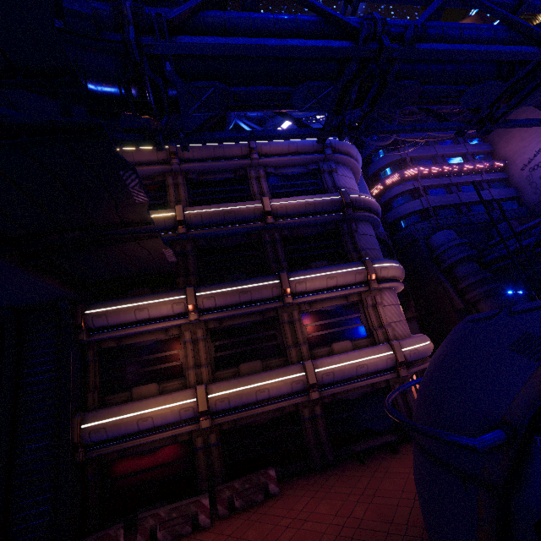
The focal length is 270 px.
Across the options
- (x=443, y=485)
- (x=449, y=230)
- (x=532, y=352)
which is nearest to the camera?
(x=532, y=352)

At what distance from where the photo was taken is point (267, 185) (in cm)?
1734

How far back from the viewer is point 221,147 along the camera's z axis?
16.6 metres

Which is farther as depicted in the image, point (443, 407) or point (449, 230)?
point (449, 230)

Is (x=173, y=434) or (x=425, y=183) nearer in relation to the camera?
(x=173, y=434)

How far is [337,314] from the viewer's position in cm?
1545

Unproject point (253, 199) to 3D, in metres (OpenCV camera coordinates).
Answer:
(-1.07, -4.40, 16.66)

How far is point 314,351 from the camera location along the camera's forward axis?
14320 mm

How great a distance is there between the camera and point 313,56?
5.56 meters

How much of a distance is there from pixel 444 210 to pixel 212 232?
31831 millimetres

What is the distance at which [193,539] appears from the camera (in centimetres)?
914

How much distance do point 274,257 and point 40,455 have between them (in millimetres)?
13134

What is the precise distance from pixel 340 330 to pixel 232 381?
6.53m

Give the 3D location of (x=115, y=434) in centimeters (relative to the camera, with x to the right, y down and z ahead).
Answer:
(-638, 672, 1112)

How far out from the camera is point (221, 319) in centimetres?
1426

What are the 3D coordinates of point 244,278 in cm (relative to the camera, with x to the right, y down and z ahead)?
(-143, 45, 1501)

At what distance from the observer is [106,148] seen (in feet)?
19.0

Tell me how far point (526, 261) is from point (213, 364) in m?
28.5

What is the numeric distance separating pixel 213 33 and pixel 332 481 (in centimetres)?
1481

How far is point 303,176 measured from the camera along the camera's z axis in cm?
1844

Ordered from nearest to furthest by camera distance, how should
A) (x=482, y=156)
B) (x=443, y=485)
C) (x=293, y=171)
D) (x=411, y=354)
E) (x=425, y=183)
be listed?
(x=443, y=485), (x=411, y=354), (x=293, y=171), (x=425, y=183), (x=482, y=156)

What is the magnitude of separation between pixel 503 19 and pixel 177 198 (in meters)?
14.8
